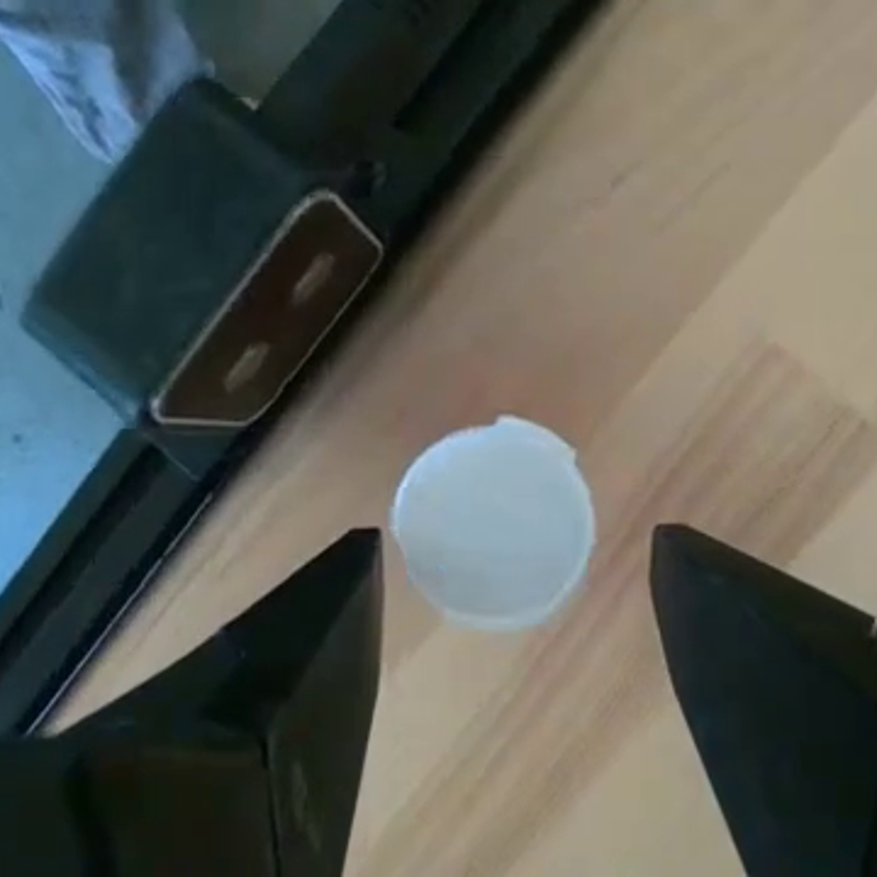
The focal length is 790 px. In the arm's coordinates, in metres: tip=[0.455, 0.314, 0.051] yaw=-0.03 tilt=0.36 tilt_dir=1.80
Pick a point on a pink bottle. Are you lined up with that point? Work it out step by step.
Pink bottle: pixel (495, 522)
Where the gripper would land: (516, 565)
Offset right in the image ≈ -0.002 m
Offset up in the image ≈ 0.007 m
Image right, in the arm's axes = (cos(yaw), sin(yaw)) = (cos(-0.03), sin(-0.03)) = (1.000, -0.030)
Image up, in the arm's axes = (-sin(yaw), cos(yaw)) = (0.030, 1.000)
Move = offset right · image right + offset up · image up = -0.002 · (1.000, -0.030) + 0.007 · (0.030, 1.000) = (-0.002, 0.007) m
Goal = tip + move = (0.455, 0.314) + (-0.002, 0.007) = (0.453, 0.321) m
Distance to move = √((-0.002)² + 0.007²) = 0.007 m
Lined up (within 0.02 m)? 0.007 < 0.02, so yes
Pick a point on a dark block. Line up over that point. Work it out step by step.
Dark block: pixel (205, 293)
Where the gripper would land: (516, 565)
Offset right in the image ≈ -0.041 m
Offset up in the image ≈ 0.037 m
Image right, in the arm's axes = (cos(yaw), sin(yaw)) = (cos(-0.03), sin(-0.03)) = (1.000, -0.030)
Image up, in the arm's axes = (-sin(yaw), cos(yaw)) = (0.030, 1.000)
Move = offset right · image right + offset up · image up = -0.041 · (1.000, -0.030) + 0.037 · (0.030, 1.000) = (-0.040, 0.038) m
Goal = tip + move = (0.455, 0.314) + (-0.040, 0.038) = (0.415, 0.352) m
Distance to move = √((-0.040)² + 0.038²) = 0.055 m
Lined up before the move (within 0.02 m)? 0.055 ≥ 0.02, so no
